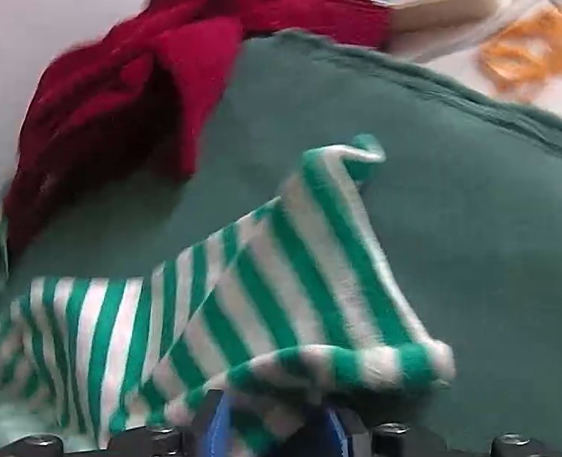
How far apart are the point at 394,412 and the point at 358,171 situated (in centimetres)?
9.5

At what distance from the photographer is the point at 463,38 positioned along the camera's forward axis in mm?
442

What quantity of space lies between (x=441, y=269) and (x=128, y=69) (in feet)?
0.968

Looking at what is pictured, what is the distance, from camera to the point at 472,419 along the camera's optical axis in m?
0.132

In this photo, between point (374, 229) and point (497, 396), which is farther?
point (374, 229)

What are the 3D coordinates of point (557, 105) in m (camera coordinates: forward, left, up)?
(0.341, -0.190, 0.088)

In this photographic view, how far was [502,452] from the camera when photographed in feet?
0.265

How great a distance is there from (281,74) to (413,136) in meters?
0.126

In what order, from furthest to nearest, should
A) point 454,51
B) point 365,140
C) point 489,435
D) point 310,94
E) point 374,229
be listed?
1. point 454,51
2. point 310,94
3. point 365,140
4. point 374,229
5. point 489,435

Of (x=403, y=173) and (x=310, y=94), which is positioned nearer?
(x=403, y=173)

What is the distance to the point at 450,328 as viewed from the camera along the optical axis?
15.4 centimetres

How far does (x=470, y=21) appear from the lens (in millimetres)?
449

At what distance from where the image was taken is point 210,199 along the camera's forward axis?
0.282 m

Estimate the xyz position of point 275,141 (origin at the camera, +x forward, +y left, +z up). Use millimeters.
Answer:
(276, 2, 44)

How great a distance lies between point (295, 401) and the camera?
15.3 centimetres

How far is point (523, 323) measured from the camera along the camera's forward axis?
0.460 feet

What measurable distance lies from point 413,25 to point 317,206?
1.180 feet

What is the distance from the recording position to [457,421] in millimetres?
134

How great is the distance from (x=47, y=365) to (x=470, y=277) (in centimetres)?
21.5

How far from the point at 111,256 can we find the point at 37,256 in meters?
0.118

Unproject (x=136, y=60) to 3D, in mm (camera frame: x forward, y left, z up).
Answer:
(380, 105, 123)

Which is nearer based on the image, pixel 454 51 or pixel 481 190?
pixel 481 190

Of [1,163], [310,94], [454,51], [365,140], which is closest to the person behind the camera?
[365,140]
